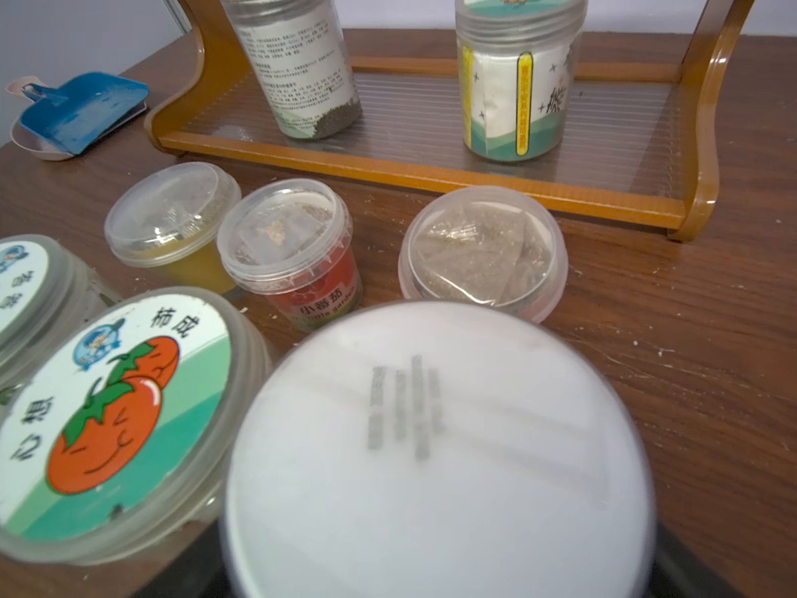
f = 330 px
1. Compute the x-y correction (end-effector frame, no approach) needed to point the gripper at the green-lidded jar at 107,449. Report lengths in cm.
9.6 left, 0.5 up
2. What is the remaining forward travel for the fingers to reach the green-lidded jar at 107,449 (cm)? Leave out the unit.
0.9
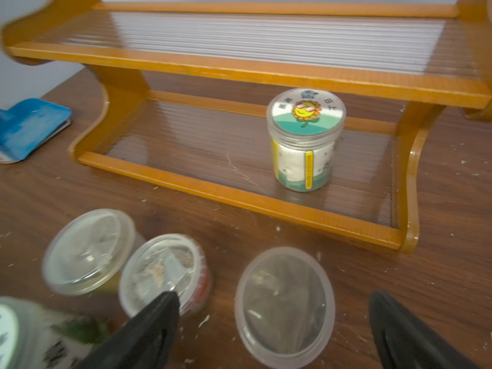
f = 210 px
3. Compute the x-y correction (end-effector frame, no approach) needed to point the gripper at the white-lidded jar at 305,113. Report lengths in cm.
4.4 right, 5.2 up
4. What is the remaining forward travel for the fingers to reach the white-lidded jar at 305,113 (cm)? Leave out the unit.
17.8
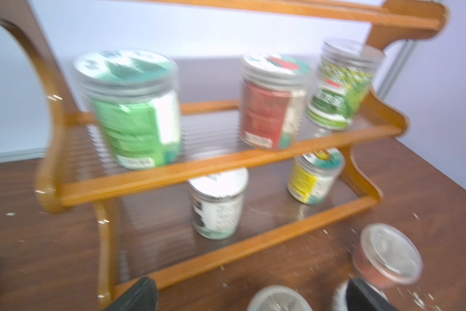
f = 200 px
5. Compute the x-y correction (end-effector frame, no approach) needed to point the gripper at the tomato jar at 274,74. Report lengths in cm.
2.7 right, 7.4 up
6. What is the remaining forward travel for the fingers to reach the white-lidded jar at 217,191 (cm)? Leave out the unit.
15.2
